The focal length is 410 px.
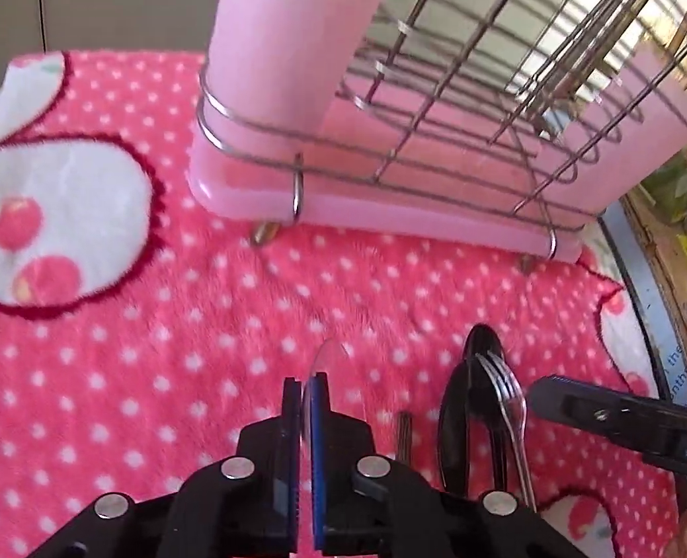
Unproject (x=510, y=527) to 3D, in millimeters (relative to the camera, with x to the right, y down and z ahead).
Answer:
(33, 46, 61)

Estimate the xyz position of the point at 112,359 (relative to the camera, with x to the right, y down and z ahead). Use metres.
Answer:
(-0.096, 0.034, 0.148)

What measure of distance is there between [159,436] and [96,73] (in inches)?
9.19

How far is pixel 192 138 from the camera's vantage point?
218mm

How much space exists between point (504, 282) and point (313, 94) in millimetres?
179

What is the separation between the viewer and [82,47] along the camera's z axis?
623 mm

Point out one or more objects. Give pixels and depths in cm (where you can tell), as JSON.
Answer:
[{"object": "fork", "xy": [508, 402], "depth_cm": 19.7}, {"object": "pink tray", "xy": [369, 216], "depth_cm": 19.7}, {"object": "dark stick", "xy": [404, 435], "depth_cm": 18.0}, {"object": "pink dotted towel", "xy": [170, 309], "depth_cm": 16.9}, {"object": "black spoon", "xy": [485, 349], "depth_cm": 21.2}, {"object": "wire dish rack", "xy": [467, 65]}]

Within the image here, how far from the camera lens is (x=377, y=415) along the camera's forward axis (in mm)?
183

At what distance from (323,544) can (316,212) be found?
14.6cm

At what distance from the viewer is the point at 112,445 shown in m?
0.13

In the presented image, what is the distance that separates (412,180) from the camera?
20.9cm

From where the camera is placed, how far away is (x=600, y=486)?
20.8cm

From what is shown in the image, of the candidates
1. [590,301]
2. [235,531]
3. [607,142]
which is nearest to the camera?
[235,531]

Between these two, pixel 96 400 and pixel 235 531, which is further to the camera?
pixel 96 400

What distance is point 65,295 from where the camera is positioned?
0.500 ft

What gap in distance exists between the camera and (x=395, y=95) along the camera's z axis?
0.776 ft

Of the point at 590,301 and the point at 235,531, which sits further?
the point at 590,301

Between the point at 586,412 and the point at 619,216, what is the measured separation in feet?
1.10
